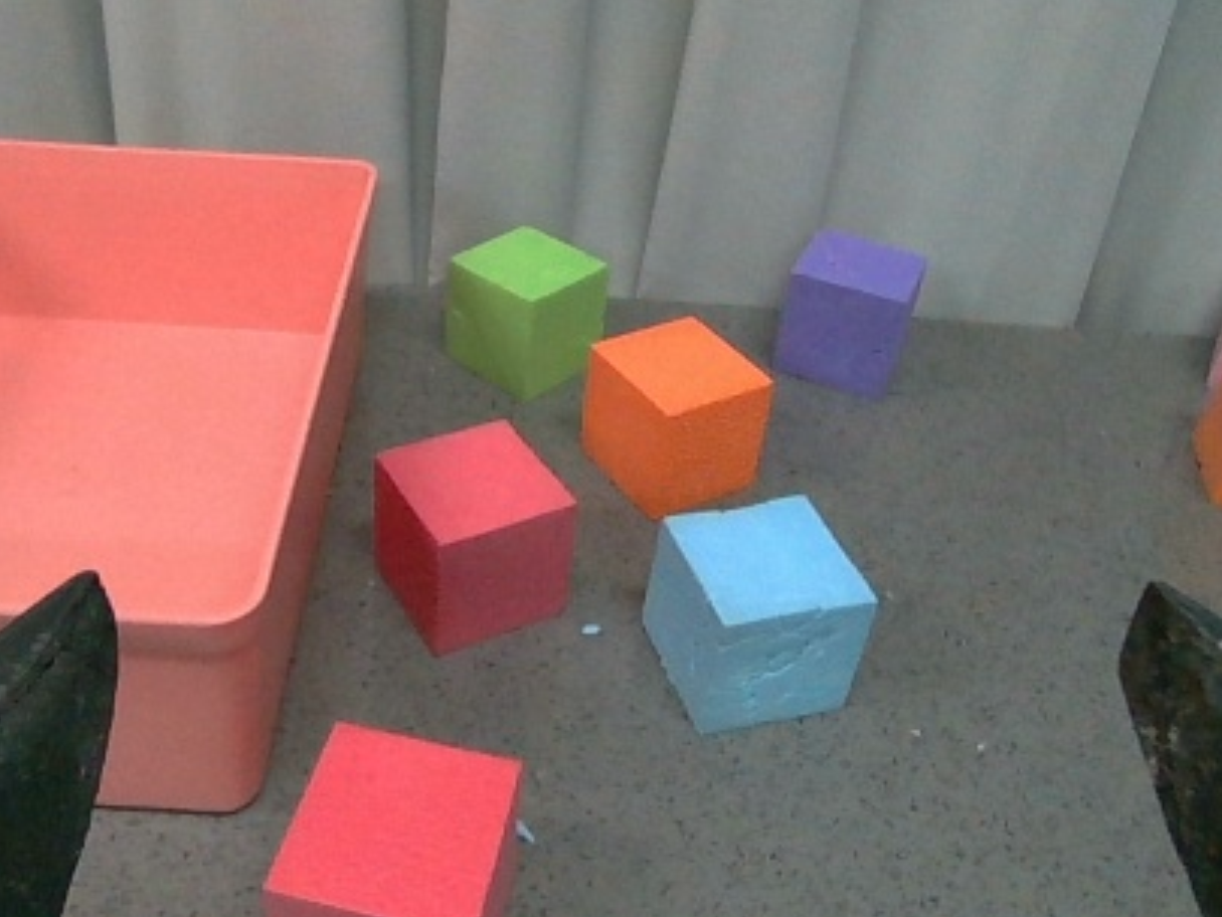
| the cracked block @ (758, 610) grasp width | 0.093 m. |
